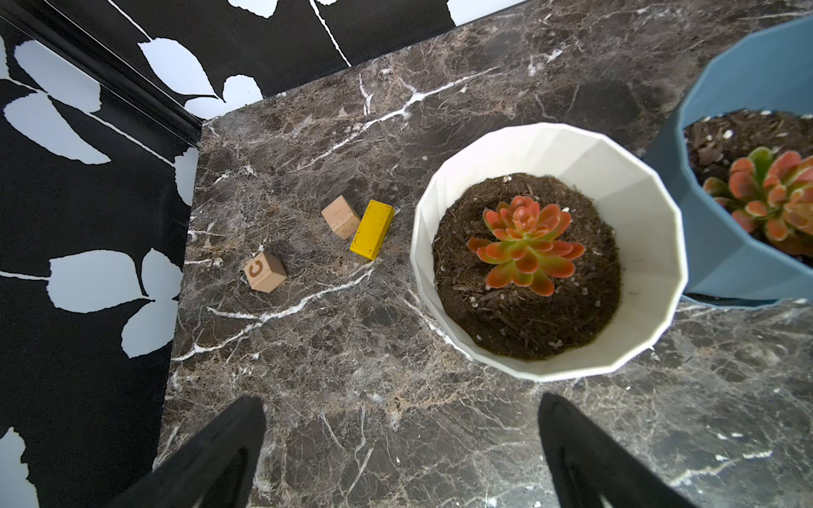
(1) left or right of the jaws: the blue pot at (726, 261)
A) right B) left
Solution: A
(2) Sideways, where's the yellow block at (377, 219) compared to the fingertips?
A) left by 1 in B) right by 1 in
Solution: A
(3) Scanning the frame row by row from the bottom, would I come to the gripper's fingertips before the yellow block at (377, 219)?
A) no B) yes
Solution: B
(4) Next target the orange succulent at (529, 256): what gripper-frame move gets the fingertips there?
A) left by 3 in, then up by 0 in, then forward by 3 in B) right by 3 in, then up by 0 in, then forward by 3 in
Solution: B
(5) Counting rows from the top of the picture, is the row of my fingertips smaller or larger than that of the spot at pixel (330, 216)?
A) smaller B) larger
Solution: B
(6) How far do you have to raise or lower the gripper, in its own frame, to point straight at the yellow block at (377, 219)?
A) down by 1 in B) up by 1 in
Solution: A
